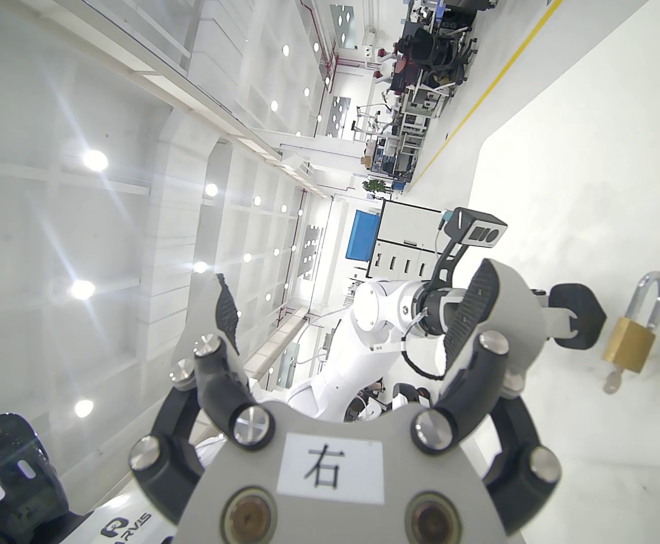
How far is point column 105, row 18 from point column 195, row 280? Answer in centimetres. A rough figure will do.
341 centimetres.
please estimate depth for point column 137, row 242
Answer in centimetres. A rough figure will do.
321 centimetres.
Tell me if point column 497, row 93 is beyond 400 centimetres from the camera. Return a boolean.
False
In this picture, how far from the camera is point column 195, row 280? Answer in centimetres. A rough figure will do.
418 centimetres.
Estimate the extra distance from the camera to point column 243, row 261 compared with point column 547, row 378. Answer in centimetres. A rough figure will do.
491 centimetres.
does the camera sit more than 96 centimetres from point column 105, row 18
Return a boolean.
True
